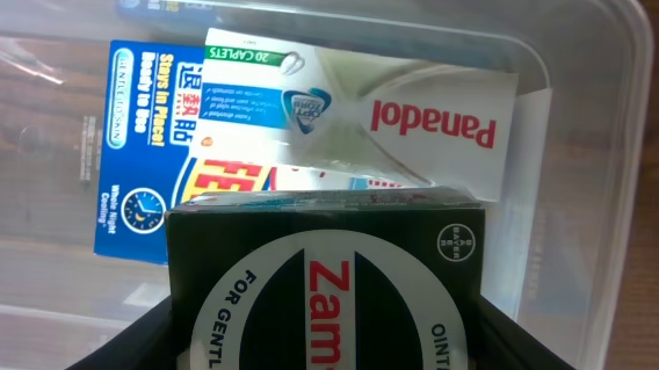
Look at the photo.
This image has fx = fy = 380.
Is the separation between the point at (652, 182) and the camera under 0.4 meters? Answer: yep
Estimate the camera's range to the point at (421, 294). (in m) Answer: approximately 0.073 meters
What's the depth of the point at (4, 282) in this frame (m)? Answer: approximately 0.210 meters
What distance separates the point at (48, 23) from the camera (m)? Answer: approximately 0.200 meters
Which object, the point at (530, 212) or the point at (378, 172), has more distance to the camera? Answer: the point at (530, 212)
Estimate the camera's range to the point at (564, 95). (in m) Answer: approximately 0.198 meters
